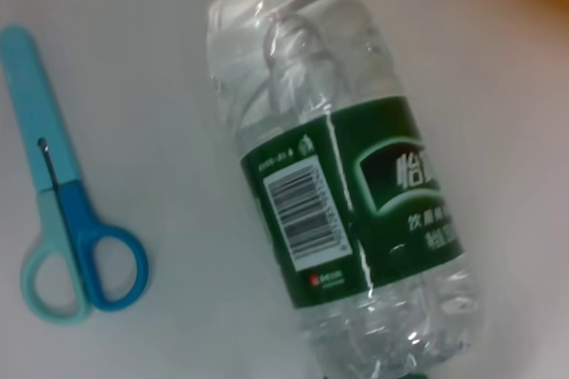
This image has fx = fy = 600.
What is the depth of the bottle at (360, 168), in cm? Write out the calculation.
Actual span ≈ 5.5 cm
Edge pixels: (258, 208), (423, 145)
Span in the image = √((423 - 258)² + (208 - 145)²) = 177 px
Depth = focal length × actual span / span in the image = 600 × 5.5 / 177 = 18.6 cm
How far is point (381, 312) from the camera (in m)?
0.180
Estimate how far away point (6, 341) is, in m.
0.246
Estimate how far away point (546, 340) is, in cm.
22.5
